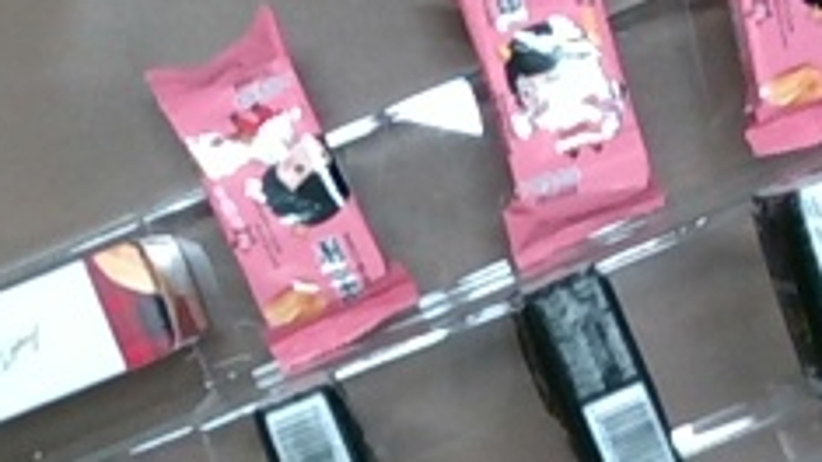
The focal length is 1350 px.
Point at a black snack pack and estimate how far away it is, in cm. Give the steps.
Location: (575, 337)
Edge pixels: (552, 411), (645, 372)
Size in pixels = √((645 - 552)² + (411 - 372)²) = 101 px
True size ≈ 3.1 cm
Distance from the camera = focal length · true size / size in pixels = 1350 · 3.1 / 101 = 41.4 cm
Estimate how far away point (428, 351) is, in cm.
55.5
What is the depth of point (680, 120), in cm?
54.7
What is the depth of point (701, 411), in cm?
55.3
